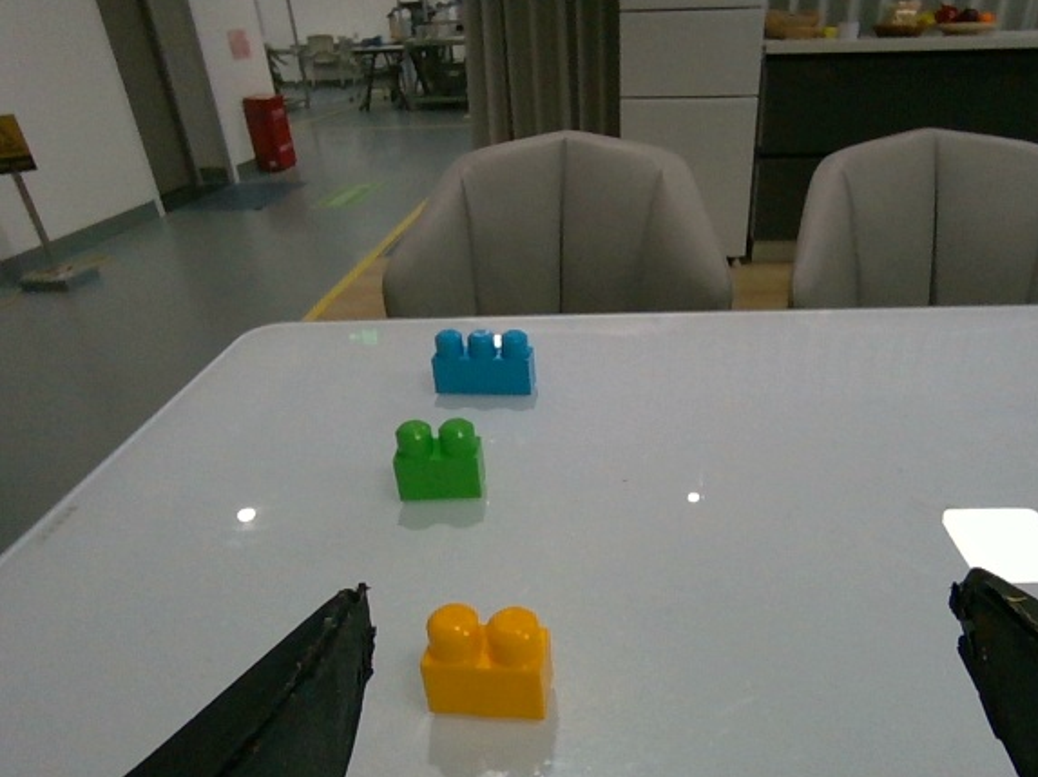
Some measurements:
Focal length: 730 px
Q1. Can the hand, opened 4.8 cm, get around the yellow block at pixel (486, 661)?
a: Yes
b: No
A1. b: No

